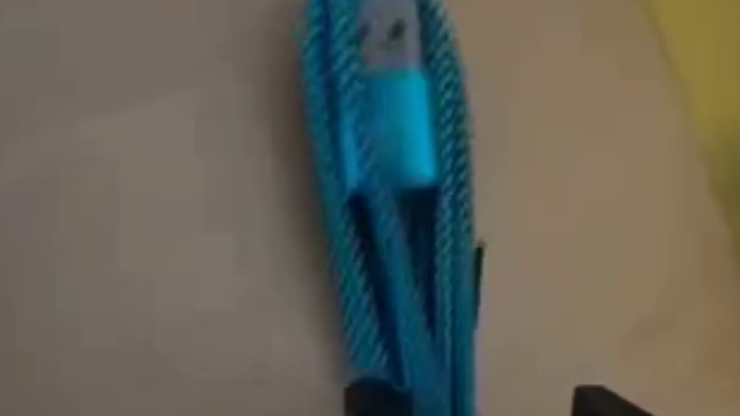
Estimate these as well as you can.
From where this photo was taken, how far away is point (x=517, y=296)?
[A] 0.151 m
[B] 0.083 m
A
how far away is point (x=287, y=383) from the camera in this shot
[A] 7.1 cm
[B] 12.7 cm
B
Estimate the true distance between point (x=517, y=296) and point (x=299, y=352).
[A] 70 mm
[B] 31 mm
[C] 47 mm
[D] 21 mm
C
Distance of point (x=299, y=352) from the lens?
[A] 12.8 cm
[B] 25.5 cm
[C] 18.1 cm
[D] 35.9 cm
A
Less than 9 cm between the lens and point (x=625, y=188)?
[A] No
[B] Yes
A
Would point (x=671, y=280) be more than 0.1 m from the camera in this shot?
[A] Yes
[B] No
A
